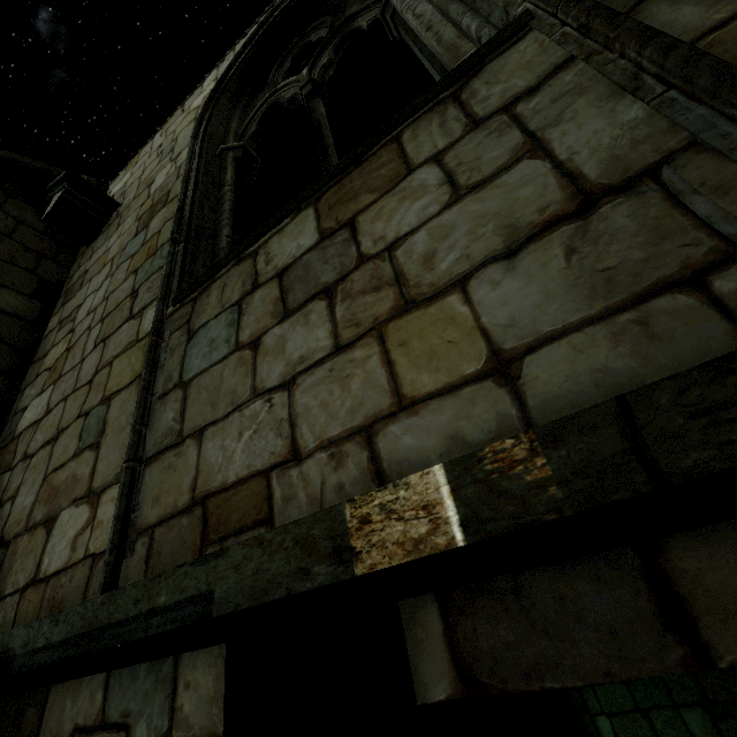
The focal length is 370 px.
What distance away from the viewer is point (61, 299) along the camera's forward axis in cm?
459

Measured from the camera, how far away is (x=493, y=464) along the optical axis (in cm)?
83

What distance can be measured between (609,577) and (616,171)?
43.2 inches

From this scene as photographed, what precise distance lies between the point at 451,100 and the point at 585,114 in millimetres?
706

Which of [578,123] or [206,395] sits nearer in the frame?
[578,123]

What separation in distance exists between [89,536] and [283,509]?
4.63 ft

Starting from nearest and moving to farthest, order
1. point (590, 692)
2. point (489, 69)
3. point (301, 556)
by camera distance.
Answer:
point (301, 556) < point (489, 69) < point (590, 692)

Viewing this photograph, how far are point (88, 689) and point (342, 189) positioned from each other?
7.99ft

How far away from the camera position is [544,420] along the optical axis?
920 millimetres

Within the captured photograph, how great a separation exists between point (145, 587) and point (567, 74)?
2.41 meters

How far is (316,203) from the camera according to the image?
200cm

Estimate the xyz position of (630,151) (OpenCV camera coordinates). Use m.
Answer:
(0.77, -0.64, 1.08)

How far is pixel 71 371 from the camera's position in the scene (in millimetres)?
3199

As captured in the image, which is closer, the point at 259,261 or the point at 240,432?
the point at 240,432

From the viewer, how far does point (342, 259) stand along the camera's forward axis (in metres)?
1.66

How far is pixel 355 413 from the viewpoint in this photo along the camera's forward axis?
126cm

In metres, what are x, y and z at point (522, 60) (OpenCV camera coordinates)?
(0.64, -1.28, 1.53)

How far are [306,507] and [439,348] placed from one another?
26.7 inches

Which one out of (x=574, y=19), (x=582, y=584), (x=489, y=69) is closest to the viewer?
(x=582, y=584)

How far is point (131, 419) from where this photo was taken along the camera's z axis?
2.20 metres

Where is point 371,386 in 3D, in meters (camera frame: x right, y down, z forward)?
(0.01, 0.06, 1.27)

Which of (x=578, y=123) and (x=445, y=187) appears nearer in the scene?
(x=578, y=123)

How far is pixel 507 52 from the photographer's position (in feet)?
5.26
